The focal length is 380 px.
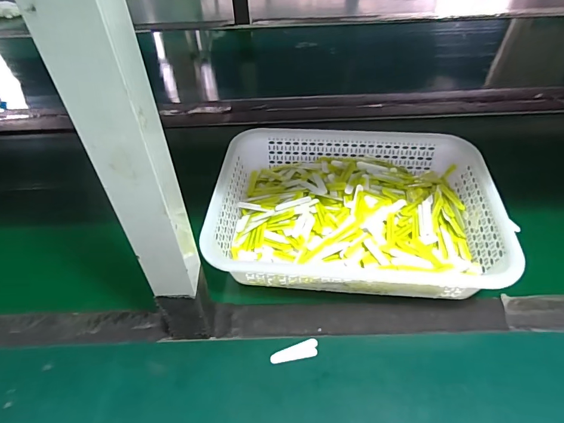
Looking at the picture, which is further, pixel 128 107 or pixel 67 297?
pixel 67 297

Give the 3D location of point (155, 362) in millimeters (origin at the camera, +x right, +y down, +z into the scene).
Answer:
(-140, 167, 424)

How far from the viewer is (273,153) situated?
608 millimetres

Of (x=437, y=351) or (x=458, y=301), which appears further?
(x=458, y=301)

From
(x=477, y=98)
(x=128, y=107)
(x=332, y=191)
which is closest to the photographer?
(x=128, y=107)

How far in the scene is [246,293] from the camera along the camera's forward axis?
19.65 inches

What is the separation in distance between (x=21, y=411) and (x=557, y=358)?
0.575 m

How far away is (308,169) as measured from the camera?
0.578 metres

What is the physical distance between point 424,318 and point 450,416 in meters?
0.103

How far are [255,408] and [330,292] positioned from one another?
16.0 centimetres

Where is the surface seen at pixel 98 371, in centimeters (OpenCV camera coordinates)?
(-20.4, 17.7, 42.5)

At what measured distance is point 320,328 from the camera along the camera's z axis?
44.1cm

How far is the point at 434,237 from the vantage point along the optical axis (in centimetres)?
51.0

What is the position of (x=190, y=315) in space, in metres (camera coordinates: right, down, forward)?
(-0.095, 0.109, 0.400)

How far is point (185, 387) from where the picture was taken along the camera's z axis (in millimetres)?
406

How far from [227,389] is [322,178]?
0.303 metres

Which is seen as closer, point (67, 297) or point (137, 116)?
point (137, 116)

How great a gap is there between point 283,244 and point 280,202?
0.068 meters

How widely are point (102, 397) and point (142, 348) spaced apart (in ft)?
0.195

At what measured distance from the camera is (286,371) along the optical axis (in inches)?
16.38

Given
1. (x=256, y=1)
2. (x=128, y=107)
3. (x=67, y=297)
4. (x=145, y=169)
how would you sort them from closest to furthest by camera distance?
(x=128, y=107)
(x=145, y=169)
(x=67, y=297)
(x=256, y=1)

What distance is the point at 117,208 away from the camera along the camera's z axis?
0.290 m

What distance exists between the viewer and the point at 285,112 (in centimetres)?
80.5
